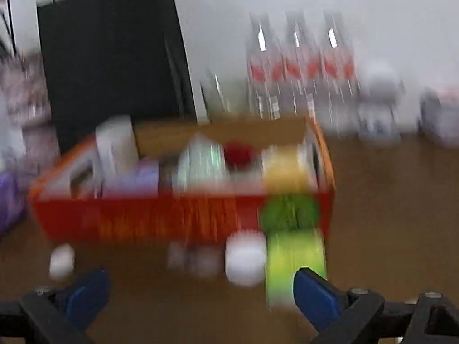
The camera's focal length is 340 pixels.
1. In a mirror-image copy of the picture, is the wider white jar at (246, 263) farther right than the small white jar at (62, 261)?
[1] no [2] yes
1
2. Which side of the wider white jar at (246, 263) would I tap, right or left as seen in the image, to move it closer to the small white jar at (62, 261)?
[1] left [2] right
2
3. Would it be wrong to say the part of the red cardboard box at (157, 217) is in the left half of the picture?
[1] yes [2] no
2
